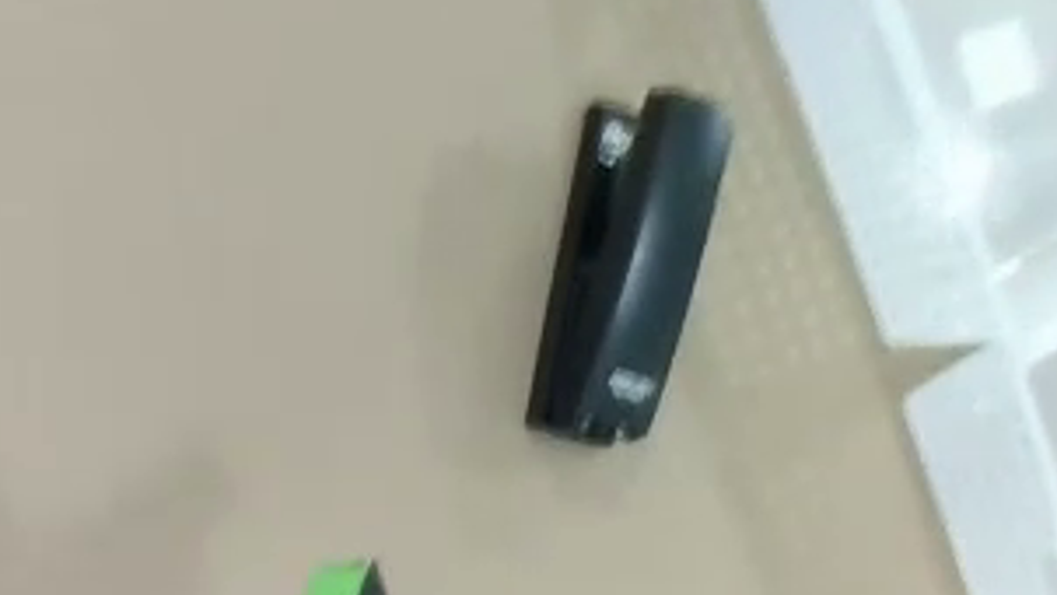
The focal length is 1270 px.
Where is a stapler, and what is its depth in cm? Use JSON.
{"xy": [628, 267], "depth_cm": 40.0}
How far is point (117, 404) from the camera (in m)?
0.348
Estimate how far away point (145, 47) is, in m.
0.373
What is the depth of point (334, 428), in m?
0.382
